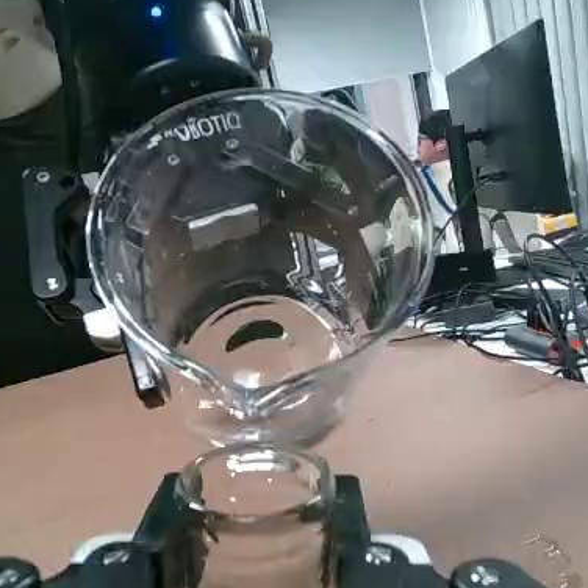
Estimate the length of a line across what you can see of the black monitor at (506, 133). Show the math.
Actual size: about 31.5 cm
Endpoints: (493, 46), (519, 210)
Apparent size = sqrt((519 - 493)^2 + (210 - 46)^2) = 166 px
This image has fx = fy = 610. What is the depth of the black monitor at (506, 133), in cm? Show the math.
Distance from the camera = focal length * actual size / apparent size = 610 * 31.5 / 166 = 115.8 cm
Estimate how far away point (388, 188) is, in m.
0.188
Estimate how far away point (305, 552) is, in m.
0.124
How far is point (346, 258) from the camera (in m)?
0.202
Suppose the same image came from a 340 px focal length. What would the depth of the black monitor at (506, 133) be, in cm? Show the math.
Distance from the camera = focal length * actual size / apparent size = 340 * 31.5 / 166 = 64.5 cm
